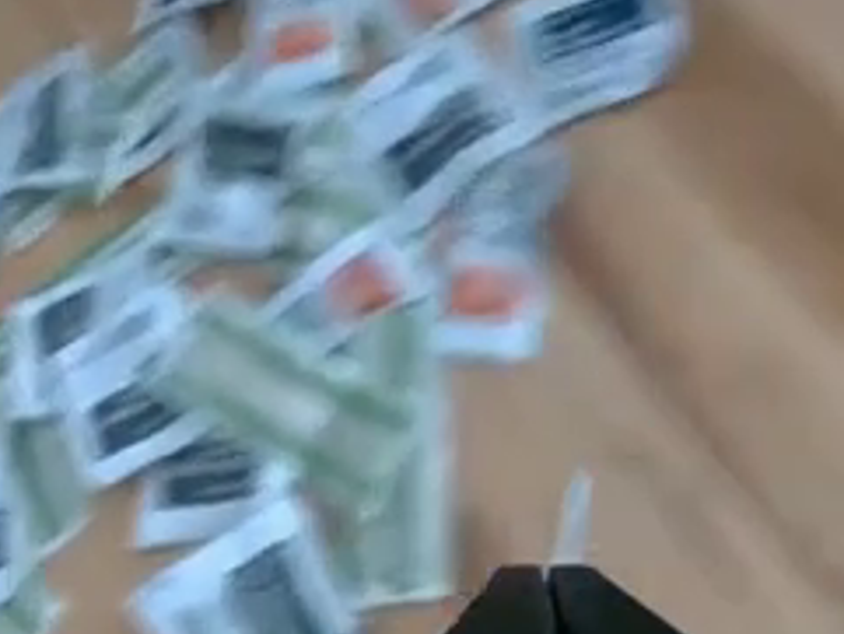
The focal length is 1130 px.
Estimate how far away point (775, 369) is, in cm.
28.3
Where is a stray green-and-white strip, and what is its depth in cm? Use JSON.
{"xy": [295, 401], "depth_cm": 32.9}
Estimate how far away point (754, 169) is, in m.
0.304
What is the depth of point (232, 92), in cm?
37.9
